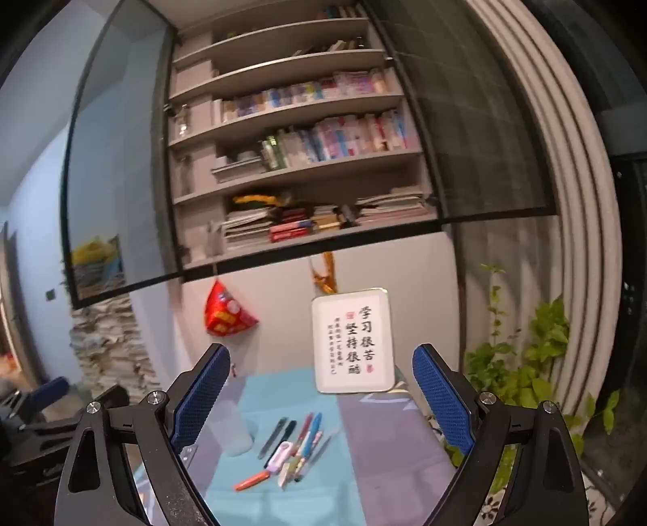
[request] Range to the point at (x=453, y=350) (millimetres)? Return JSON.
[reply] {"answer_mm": 894}
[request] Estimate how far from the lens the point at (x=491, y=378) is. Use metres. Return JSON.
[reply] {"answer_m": 0.490}
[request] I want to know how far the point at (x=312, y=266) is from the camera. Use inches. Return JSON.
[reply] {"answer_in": 33.6}
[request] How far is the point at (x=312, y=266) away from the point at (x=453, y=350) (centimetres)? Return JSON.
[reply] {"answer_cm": 66.7}
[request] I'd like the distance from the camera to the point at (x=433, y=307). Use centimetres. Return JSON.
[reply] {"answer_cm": 87.2}
